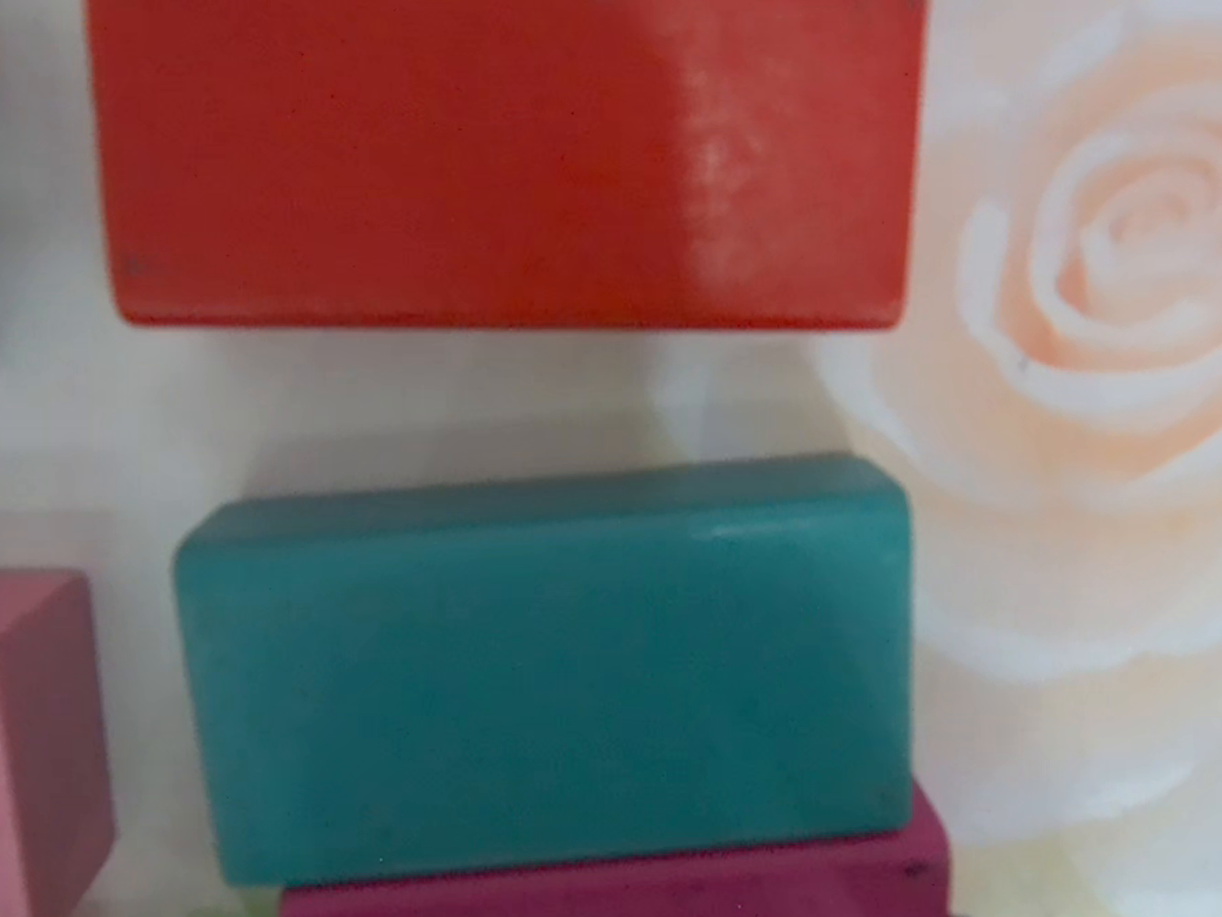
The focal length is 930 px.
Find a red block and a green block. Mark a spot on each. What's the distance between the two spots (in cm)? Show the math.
Red block: at (487, 109), depth ~ 7.1 cm
Green block: at (542, 671), depth ~ 7.9 cm
Gap in the image plane ~ 4.2 cm
Depth gap = 7.9 - 7.1 = 0.8 cm
Total distance = sqrt(gap in the image plane**2 + depth gap**2) = sqrt(4.2**2 + 0.8**2) = 4.3 cm
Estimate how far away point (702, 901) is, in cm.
8.3
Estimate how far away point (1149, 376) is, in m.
0.091
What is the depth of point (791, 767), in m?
0.082
